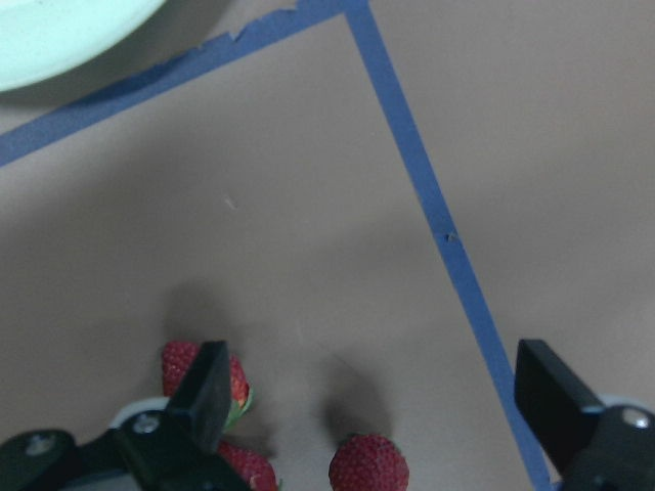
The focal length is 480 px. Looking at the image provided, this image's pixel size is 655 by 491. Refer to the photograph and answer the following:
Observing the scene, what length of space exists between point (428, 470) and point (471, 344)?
0.201 ft

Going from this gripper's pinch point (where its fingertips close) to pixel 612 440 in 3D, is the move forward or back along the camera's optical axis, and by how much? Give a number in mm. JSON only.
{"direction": "back", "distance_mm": 63}

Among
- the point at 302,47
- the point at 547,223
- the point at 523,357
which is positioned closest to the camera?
the point at 523,357

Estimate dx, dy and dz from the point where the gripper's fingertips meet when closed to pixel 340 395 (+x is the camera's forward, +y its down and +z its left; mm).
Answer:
(42, 25, 10)

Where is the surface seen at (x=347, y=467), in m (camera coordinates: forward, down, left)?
(0.181, 0.085, -0.004)

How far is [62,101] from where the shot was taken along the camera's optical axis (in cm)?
16.9

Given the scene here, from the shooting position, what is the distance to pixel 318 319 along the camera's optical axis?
19.4cm

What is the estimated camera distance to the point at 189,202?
18.0 cm

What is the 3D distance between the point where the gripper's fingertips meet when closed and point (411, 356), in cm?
4.8

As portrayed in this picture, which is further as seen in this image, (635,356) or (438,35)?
(635,356)

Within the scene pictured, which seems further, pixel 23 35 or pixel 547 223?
pixel 547 223

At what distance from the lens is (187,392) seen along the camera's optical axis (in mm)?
117

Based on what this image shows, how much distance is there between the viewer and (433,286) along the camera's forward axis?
0.20 metres

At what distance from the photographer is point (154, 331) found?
7.42 inches

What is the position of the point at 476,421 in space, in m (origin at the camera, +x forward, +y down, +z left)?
(0.210, 0.079, -0.062)

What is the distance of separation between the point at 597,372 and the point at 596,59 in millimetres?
132

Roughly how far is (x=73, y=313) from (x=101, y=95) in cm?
8.3

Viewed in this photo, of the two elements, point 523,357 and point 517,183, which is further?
point 517,183

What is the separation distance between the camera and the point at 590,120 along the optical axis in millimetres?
189

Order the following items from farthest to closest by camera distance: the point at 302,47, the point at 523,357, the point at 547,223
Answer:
the point at 547,223
the point at 302,47
the point at 523,357

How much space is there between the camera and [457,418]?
0.21 metres

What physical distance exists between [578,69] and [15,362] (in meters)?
0.25

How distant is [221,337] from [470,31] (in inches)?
5.96

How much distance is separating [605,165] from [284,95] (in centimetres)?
13.1

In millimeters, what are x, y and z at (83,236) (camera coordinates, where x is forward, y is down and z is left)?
(179, -2, 94)

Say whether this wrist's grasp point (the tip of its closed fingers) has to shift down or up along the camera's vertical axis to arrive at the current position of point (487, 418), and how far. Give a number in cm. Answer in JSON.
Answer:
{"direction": "down", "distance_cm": 3.9}

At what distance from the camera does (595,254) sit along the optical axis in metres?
0.20
